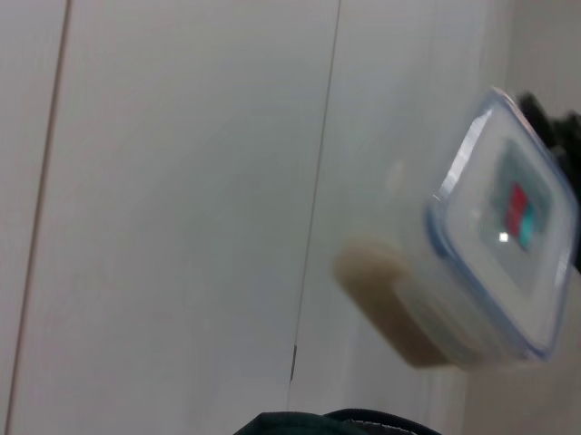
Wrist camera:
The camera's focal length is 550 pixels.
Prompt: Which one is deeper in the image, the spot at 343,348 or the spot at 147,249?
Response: spot at 343,348

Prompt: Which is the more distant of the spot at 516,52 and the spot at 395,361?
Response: spot at 516,52

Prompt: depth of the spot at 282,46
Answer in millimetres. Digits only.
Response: 587

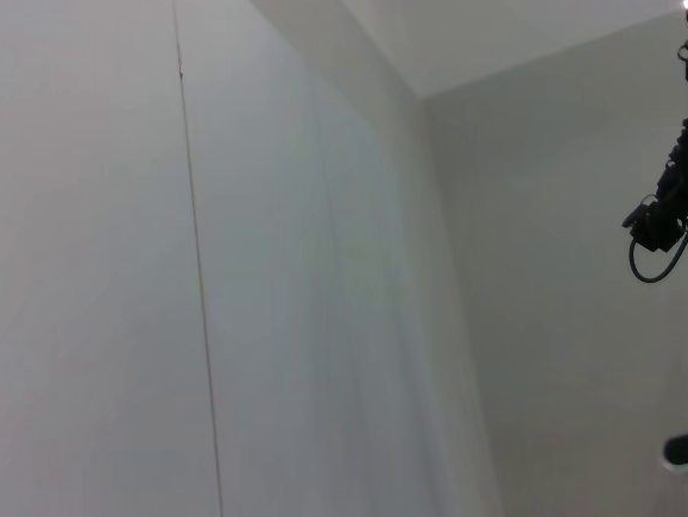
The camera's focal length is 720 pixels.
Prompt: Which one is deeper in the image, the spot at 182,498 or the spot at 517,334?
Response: spot at 517,334

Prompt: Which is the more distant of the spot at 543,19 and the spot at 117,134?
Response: spot at 543,19

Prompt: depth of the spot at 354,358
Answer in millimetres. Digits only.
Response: 1078

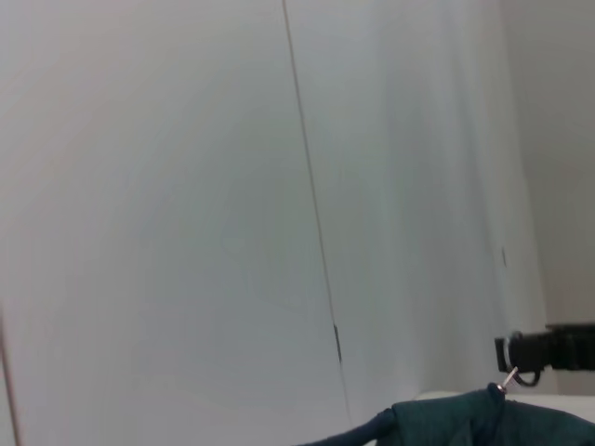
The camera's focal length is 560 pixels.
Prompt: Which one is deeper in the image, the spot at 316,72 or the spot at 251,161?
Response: spot at 316,72

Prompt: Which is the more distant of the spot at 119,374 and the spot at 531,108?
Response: spot at 531,108

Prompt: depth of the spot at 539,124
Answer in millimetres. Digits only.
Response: 1639

